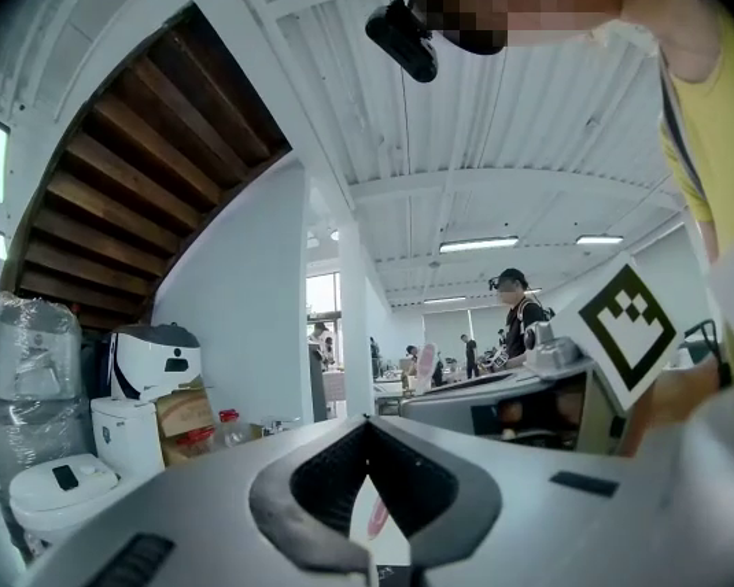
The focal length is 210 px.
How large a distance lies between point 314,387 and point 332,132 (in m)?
2.25

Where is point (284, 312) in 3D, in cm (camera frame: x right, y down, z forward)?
(-51.2, 11.1, 122.8)

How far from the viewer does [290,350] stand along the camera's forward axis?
3.785 feet

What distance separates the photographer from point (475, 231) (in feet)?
10.12

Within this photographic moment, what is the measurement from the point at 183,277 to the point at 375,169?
2.13m

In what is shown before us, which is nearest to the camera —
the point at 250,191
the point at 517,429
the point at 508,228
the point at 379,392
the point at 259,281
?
the point at 517,429

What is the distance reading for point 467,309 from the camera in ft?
13.95

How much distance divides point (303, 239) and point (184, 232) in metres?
1.15

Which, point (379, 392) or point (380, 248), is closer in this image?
point (379, 392)

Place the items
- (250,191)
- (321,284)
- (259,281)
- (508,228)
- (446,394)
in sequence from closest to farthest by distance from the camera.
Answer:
(446,394), (259,281), (250,191), (508,228), (321,284)

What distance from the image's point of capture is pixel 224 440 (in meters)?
0.82

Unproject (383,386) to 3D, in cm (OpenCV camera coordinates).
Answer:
(21.7, 120.2, 251.6)

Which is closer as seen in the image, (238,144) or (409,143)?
(238,144)

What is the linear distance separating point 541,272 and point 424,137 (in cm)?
433.2

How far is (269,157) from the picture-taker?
1456 millimetres

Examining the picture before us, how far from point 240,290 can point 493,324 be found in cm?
466.4

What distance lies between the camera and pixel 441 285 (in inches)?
164.25

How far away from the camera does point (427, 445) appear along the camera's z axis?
0.231 feet

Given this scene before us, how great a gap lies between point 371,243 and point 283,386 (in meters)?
2.73

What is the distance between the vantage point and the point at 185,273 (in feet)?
5.00

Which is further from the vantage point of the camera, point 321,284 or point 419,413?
point 321,284

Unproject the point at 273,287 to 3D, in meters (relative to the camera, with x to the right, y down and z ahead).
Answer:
(-0.613, -0.047, 1.293)

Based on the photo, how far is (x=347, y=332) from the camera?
205.7cm
